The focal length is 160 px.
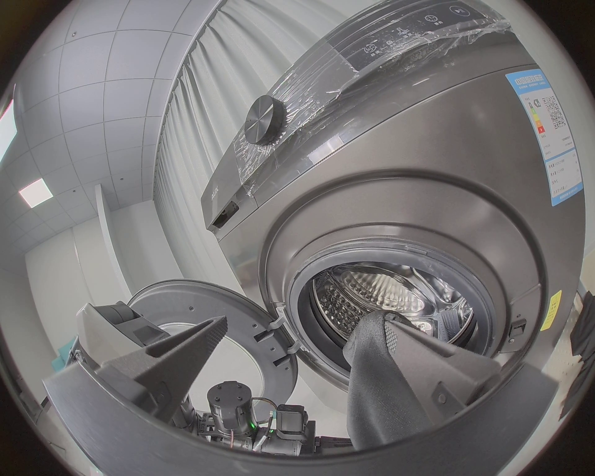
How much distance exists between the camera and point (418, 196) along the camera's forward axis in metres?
0.118

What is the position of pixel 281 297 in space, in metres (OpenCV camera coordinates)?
(-0.032, 0.120, 0.309)

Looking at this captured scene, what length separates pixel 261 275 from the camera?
31.1cm

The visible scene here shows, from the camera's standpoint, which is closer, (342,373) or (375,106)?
(375,106)

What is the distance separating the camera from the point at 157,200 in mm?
2936

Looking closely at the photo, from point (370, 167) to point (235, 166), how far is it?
196 millimetres

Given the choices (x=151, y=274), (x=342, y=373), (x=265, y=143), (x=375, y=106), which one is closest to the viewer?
(x=375, y=106)

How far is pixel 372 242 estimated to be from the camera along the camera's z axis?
0.522 feet

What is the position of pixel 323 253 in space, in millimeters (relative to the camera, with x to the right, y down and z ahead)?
(32, 21, 200)

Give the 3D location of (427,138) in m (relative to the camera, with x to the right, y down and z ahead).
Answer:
(0.101, -0.077, 0.092)

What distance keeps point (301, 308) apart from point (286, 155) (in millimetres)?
264

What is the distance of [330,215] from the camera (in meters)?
0.181

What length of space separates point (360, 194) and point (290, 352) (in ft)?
1.158

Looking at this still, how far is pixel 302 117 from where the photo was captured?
0.137 metres

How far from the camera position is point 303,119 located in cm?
13.7

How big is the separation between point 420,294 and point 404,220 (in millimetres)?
438

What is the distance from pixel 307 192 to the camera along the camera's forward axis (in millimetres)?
176

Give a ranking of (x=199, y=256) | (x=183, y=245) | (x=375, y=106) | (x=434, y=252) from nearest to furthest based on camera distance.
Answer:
(x=375, y=106)
(x=434, y=252)
(x=199, y=256)
(x=183, y=245)

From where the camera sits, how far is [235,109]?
2.699 feet

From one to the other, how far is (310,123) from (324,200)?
0.271 ft

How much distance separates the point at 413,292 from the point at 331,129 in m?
0.517

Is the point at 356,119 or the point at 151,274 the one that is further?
the point at 151,274

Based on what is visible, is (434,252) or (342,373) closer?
(434,252)
